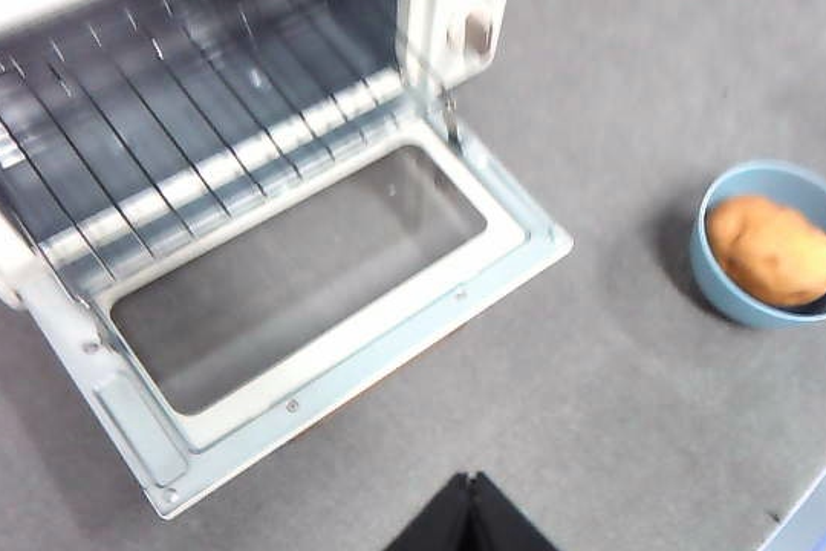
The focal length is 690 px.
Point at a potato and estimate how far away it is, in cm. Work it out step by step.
Location: (782, 259)
Edges: (716, 208), (825, 292)
Apparent size = √((825 − 716)² + (292 − 208)²) = 138 px
Actual size ≈ 8.9 cm
Depth = focal length × actual size / apparent size = 690 × 8.9 / 138 = 44.5 cm
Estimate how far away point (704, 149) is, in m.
0.554
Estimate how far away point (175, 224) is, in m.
0.422
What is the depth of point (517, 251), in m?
0.443
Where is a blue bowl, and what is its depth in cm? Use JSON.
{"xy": [796, 187], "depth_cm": 48.6}
